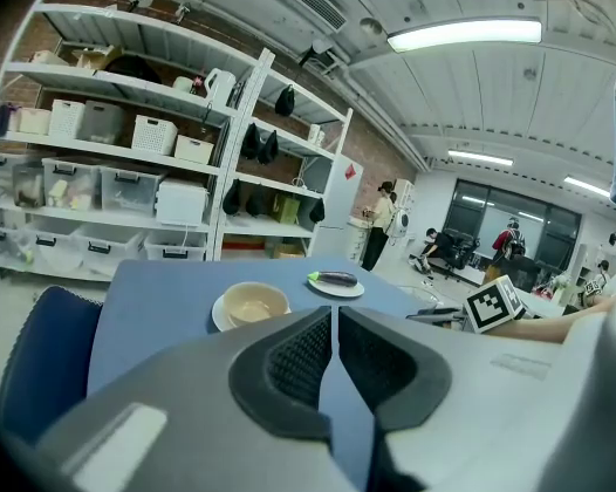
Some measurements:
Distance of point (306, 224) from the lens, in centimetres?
Around 192 centimetres.
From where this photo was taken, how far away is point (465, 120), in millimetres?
It's 1803 millimetres away.
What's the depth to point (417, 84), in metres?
The camera is 1.50 metres from point (417, 84).
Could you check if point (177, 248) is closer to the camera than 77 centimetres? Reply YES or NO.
NO
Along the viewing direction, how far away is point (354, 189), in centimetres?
Roughly 201 centimetres.
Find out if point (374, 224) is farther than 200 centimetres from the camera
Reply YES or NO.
YES
